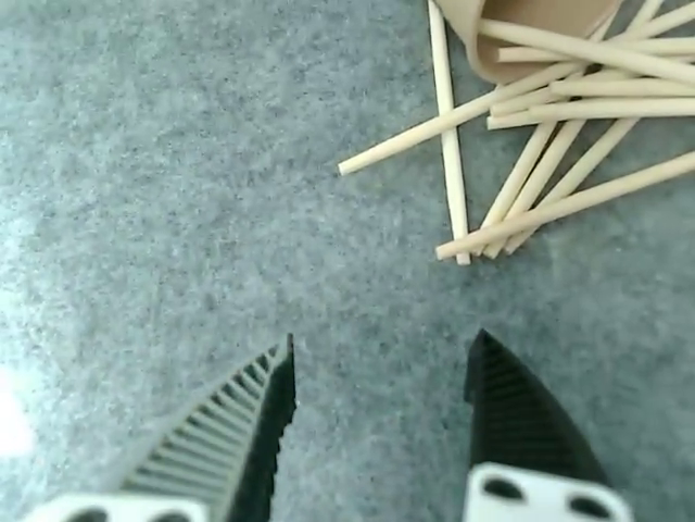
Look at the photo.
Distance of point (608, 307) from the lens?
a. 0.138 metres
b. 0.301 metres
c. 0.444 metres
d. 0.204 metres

a. 0.138 metres

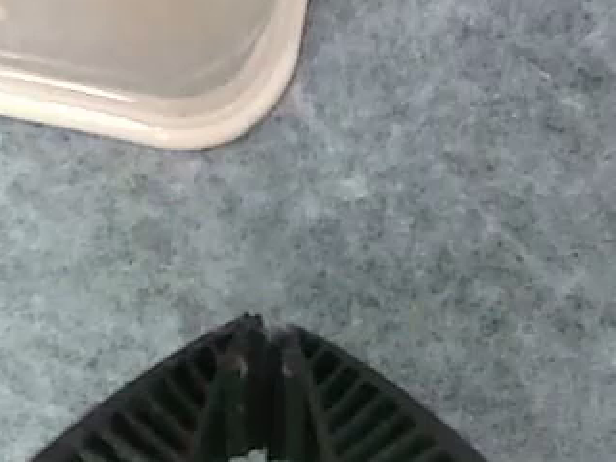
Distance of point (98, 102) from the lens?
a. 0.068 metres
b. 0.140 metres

b. 0.140 metres

